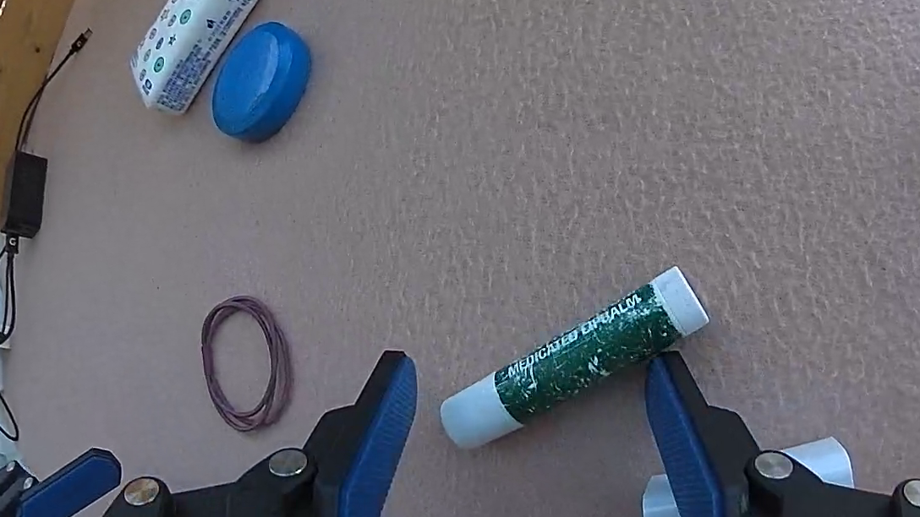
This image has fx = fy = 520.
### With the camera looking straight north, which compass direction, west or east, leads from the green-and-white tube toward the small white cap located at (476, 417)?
west

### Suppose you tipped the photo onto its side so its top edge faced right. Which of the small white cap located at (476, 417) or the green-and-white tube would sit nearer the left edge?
the small white cap

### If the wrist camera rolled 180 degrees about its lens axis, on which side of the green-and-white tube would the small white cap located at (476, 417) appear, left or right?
right

